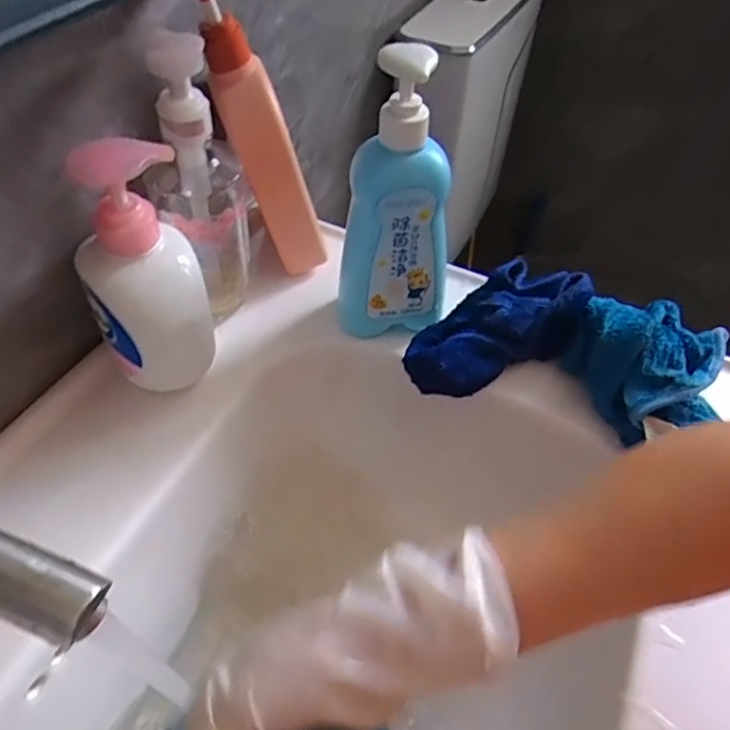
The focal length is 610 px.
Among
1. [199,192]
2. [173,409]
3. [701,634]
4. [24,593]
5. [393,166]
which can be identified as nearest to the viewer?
[24,593]

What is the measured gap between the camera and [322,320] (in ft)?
1.606

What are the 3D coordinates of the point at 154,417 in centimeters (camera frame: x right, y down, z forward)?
(-16.5, 4.1, 47.8)

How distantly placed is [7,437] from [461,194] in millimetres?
979

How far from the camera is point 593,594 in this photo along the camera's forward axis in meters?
0.267

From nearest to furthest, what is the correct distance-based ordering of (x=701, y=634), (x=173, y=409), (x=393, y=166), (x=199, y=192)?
(x=701, y=634), (x=393, y=166), (x=199, y=192), (x=173, y=409)

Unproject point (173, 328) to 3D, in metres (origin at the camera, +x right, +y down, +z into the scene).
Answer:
(-0.123, -0.024, 0.393)

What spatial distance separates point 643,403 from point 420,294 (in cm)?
17.3

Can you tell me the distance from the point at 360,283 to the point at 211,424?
165 mm

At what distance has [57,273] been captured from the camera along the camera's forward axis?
0.405m

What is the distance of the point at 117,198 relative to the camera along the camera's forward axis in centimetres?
35.0

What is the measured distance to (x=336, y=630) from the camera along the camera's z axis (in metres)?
0.255

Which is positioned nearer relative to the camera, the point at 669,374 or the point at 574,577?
the point at 574,577

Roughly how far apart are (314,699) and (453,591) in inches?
2.79

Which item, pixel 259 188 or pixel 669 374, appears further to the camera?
pixel 259 188

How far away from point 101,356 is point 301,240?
0.182 meters

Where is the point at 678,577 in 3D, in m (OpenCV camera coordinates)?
(0.135, 0.092, 0.264)

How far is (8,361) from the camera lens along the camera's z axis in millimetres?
400

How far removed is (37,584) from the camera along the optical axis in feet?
0.820

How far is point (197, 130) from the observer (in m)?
0.387

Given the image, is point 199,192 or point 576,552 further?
point 199,192

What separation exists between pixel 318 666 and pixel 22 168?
0.327m

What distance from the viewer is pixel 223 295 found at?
0.507 meters
